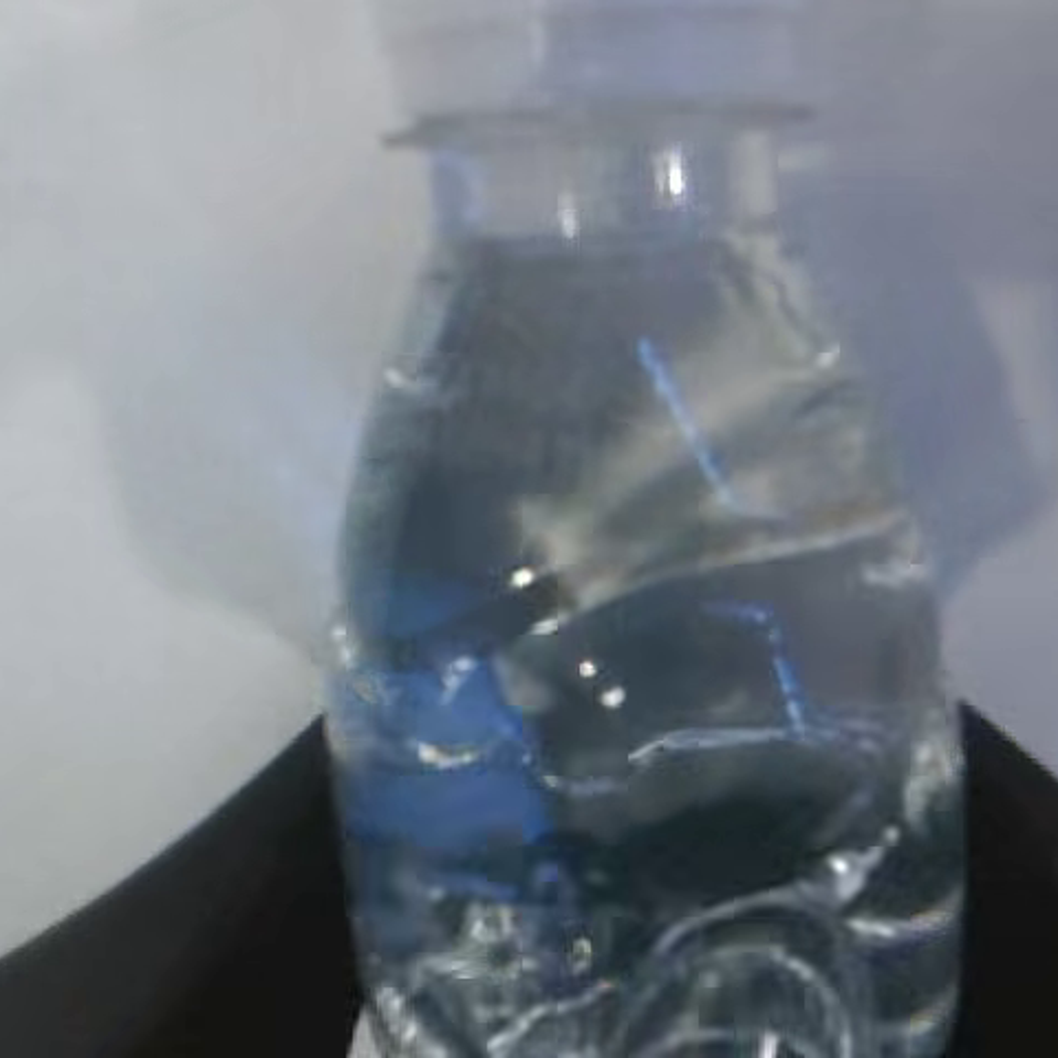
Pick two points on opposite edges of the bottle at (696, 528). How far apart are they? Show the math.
True size ~ 6.7 cm
Opposite edges: (344, 528), (913, 528)
Apparent size = 913 - 344 = 569 px
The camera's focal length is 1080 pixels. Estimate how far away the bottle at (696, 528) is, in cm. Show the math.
Distance from the camera = focal length * true size / apparent size = 1080 * 6.7 / 569 = 12.7 cm
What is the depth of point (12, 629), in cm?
12.8
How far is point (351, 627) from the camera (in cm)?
12.4
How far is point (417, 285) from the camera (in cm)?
11.8
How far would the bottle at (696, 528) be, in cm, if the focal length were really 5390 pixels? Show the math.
Distance from the camera = focal length * true size / apparent size = 5390 * 6.7 / 569 = 63.5 cm
